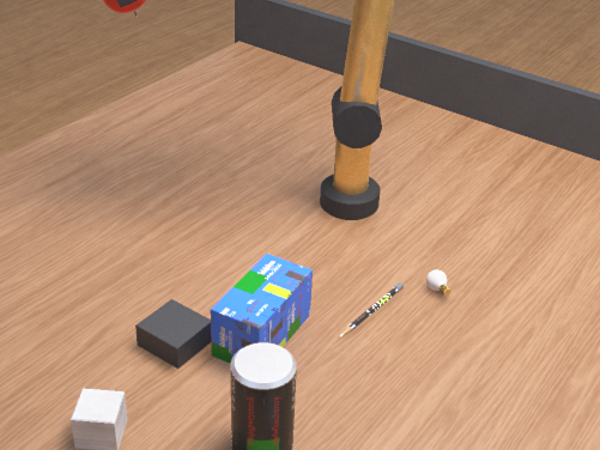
Judging from the image, how far is the surface at (x=270, y=370) from the surface at (x=371, y=317)? Measure in centimeters. -> 28.8 centimetres.
Tell me how far into the scene the bulb seen at (x=437, y=281) sits, measured from the camera. Measure in centimeters. -> 118.8 centimetres.
What's the difference between how far the box seen at (x=261, y=308) is and how far the can seen at (x=262, y=405) is from the camera? Measure in centimeters. -> 15.6 centimetres.
What distance separates the block seen at (x=100, y=420) from the camera? Measure in centimeters. -> 93.5 centimetres.
What is the depth value of the surface at (x=156, y=188)? Measure in centimeters. -> 138.9 centimetres.
